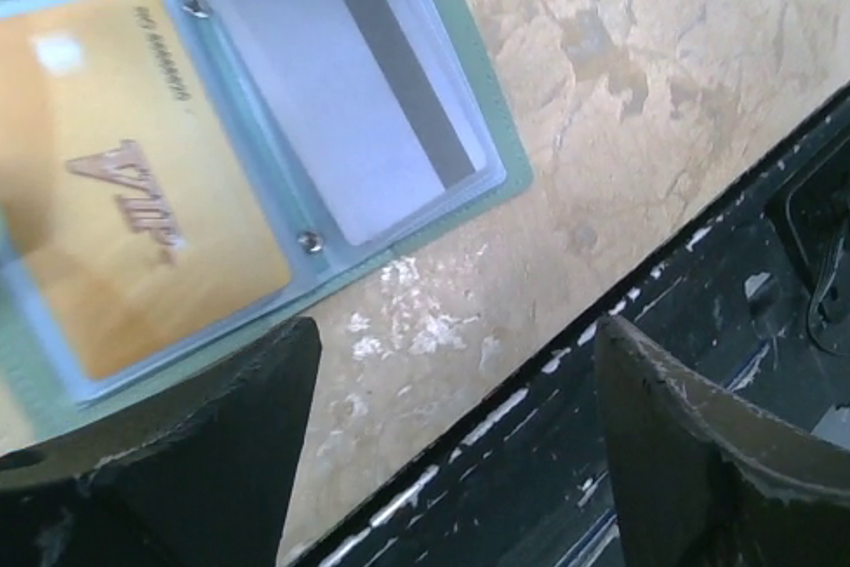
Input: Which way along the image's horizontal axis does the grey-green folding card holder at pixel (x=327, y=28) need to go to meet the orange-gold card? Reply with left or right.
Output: Left.
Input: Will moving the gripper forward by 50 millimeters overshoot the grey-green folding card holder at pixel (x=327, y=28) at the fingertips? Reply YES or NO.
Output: NO.
